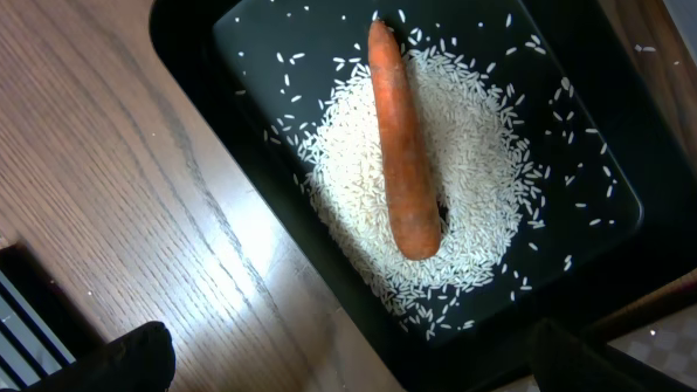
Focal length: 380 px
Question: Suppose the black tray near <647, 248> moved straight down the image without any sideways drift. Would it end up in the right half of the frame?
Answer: yes

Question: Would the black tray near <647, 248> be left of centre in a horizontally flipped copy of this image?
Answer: yes

